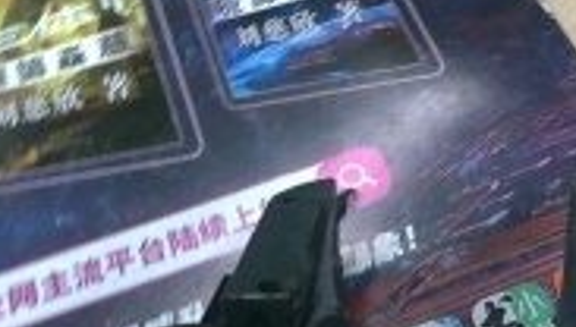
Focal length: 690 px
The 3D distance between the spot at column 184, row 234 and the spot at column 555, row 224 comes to 57 mm.
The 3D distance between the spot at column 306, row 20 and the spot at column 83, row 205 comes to 55 mm.
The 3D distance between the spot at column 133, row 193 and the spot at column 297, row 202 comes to 47 mm.
